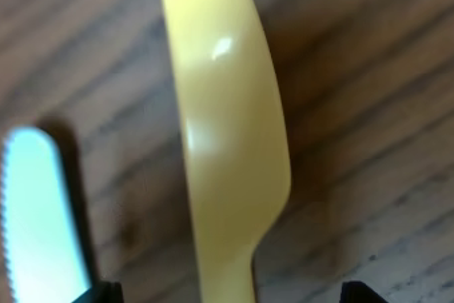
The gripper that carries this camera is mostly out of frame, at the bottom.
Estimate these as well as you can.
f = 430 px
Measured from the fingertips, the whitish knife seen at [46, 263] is 4.6 cm away.
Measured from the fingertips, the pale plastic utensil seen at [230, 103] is 4.3 cm away.
